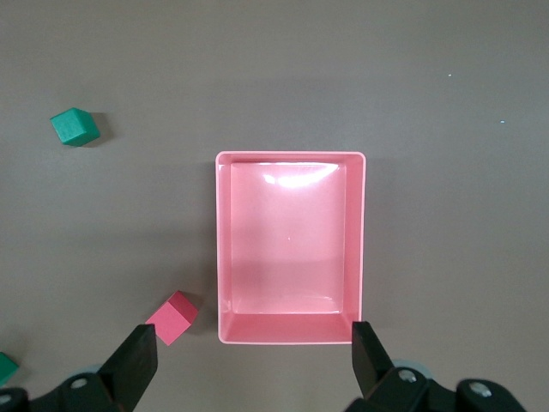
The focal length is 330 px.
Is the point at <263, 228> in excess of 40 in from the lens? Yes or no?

No

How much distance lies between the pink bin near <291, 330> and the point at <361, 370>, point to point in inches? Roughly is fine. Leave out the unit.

19

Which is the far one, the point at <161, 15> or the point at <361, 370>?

point at <161, 15>

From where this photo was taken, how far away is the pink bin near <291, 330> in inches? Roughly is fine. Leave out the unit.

23

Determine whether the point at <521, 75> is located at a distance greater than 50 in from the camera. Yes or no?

No

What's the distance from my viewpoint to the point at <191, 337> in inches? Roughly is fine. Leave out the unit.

26

